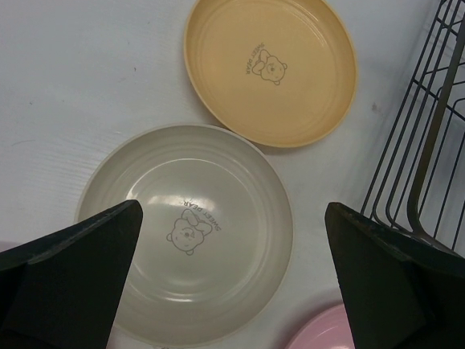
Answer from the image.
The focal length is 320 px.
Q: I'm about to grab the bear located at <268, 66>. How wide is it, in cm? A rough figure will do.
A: Maybe 3 centimeters.
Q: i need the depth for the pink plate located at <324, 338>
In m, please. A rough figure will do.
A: Estimated at 0.32 meters.
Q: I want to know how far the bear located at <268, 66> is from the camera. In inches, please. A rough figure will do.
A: It's 14 inches away.
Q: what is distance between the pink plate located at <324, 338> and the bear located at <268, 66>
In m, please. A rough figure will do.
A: roughly 0.30 meters
